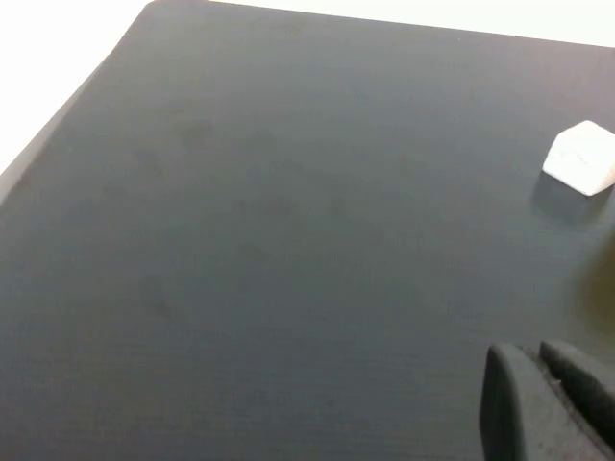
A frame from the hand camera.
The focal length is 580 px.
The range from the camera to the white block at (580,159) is 347 millimeters.
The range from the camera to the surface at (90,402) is 205 millimeters.
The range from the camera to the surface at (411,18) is 552 millimeters.
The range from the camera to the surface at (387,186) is 333 millimeters.
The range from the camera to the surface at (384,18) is 552 millimeters.
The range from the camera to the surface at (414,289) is 268 millimeters.
